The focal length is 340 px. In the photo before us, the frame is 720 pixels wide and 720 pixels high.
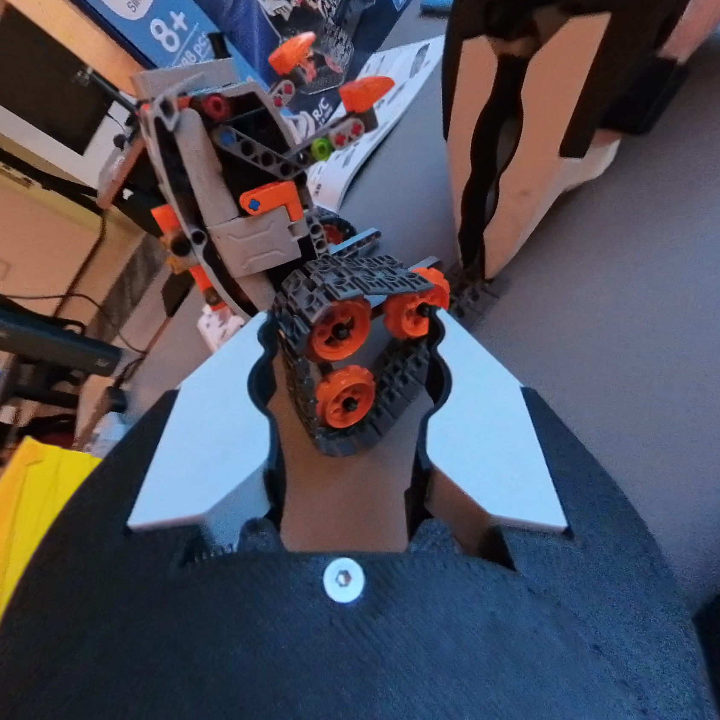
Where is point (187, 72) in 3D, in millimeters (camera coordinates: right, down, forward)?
(-67, -112, 125)

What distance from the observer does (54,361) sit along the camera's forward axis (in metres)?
0.505

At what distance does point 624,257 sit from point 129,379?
1.880 ft

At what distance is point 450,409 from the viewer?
86 mm

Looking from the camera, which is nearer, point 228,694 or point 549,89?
point 228,694

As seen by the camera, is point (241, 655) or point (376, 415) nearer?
point (241, 655)

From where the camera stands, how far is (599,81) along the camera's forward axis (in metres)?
0.111

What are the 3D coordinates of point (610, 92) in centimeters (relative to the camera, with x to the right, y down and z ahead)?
(8.3, -8.8, 11.0)

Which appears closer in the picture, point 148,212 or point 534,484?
point 534,484

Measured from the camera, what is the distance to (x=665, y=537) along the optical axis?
0.117 m

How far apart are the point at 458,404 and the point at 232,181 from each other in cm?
12.0

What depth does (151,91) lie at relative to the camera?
12.1 cm

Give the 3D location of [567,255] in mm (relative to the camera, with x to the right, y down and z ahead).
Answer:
(101, -51, 166)

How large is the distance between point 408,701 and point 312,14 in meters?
0.461

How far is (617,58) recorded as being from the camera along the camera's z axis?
10.6 centimetres

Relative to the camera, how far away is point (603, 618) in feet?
0.171

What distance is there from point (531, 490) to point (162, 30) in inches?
15.91

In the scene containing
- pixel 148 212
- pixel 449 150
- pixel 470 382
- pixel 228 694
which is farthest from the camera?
pixel 148 212

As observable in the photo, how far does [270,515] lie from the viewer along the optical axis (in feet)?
0.677

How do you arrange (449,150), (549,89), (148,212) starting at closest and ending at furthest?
1. (549,89)
2. (449,150)
3. (148,212)

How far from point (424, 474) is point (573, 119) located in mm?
135

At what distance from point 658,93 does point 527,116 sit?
0.143 feet

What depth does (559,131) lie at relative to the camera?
12.5 cm
